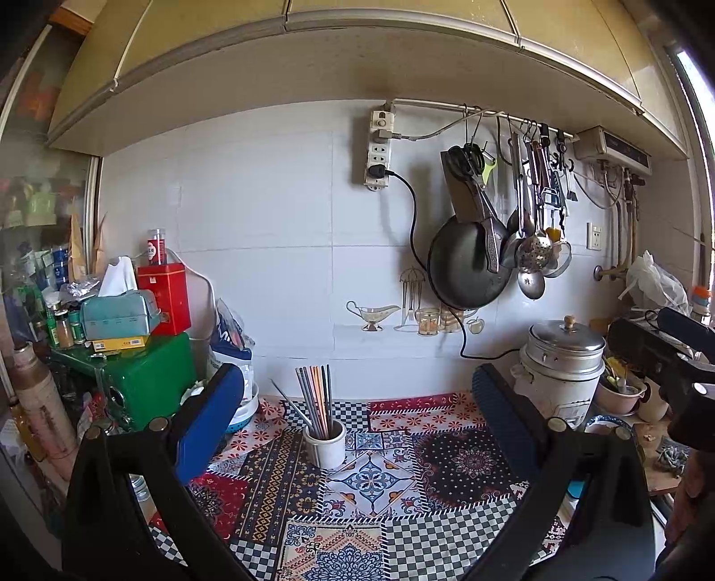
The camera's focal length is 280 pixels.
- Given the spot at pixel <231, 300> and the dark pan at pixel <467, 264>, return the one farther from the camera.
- I think the spot at pixel <231, 300>.
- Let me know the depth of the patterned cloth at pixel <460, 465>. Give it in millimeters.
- I'd estimate 501 millimeters.
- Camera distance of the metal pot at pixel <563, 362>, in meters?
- About 0.481 meters from the camera.
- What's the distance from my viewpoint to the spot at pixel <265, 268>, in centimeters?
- The spot at pixel <265, 268> sits about 67.2 centimeters away.
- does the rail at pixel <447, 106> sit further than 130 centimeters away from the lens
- No
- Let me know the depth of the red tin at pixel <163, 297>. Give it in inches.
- Looks like 23.3 inches.
